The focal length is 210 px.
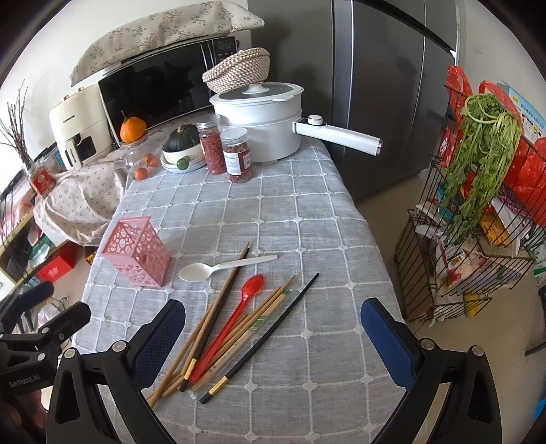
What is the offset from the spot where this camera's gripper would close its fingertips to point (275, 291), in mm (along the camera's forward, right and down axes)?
(164, 0, 36)

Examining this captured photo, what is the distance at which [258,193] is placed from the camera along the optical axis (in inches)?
17.24

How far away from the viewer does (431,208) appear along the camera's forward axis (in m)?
0.433

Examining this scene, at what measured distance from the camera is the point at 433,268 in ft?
1.267

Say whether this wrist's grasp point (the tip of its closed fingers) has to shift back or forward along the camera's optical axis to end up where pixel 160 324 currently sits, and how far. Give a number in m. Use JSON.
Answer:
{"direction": "back", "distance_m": 0.052}

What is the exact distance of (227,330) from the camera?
0.257 metres

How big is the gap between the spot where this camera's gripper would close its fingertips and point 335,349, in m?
0.165

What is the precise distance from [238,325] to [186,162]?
38.3 centimetres

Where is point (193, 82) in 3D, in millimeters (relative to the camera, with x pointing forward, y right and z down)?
(481, -251, -488)

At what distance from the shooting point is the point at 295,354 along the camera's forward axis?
0.772ft

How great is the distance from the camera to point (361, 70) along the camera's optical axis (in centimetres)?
37.7

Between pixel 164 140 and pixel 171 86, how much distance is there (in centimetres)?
18.0

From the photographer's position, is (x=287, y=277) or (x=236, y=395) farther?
(x=287, y=277)

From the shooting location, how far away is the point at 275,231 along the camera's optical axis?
0.369 m

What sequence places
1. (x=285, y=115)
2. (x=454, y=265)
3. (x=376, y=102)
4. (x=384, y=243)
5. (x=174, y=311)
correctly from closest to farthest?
(x=174, y=311) < (x=454, y=265) < (x=285, y=115) < (x=376, y=102) < (x=384, y=243)

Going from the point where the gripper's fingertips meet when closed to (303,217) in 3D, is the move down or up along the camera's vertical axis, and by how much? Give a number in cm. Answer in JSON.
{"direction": "up", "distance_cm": 8.0}

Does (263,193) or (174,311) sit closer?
(174,311)

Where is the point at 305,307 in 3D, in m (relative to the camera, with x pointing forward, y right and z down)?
(0.278, 0.043, 0.093)

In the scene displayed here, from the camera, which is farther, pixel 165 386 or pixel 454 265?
pixel 454 265

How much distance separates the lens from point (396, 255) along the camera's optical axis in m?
0.637

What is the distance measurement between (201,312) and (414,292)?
20.20 inches

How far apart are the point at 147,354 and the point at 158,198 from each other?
48.0cm

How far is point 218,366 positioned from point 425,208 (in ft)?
1.851

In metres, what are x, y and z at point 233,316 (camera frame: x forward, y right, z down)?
(0.272, -0.056, 0.104)

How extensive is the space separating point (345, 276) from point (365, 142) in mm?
282

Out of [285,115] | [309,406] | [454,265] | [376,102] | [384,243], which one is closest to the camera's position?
[309,406]

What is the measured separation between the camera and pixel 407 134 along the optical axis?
657 millimetres
